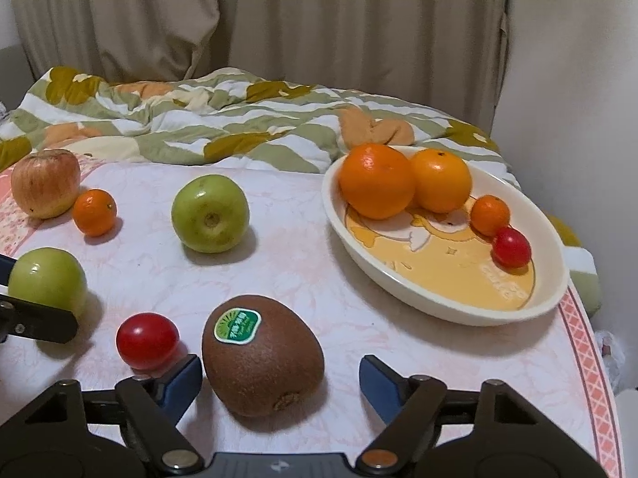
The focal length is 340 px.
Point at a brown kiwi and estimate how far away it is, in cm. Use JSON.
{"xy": [263, 362], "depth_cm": 13.3}
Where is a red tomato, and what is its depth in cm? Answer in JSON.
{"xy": [147, 339], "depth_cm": 15.5}
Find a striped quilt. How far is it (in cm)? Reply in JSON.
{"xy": [228, 119], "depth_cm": 86.1}
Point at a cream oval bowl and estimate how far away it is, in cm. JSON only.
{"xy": [451, 305], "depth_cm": 15.8}
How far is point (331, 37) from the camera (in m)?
1.071
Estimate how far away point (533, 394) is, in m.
0.153
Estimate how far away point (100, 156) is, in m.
0.689
